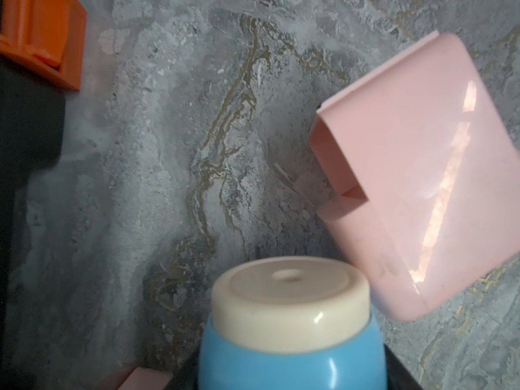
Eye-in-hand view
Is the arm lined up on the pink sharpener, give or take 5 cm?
No.

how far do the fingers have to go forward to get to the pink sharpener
Roughly 1.3 cm ahead of the tips.

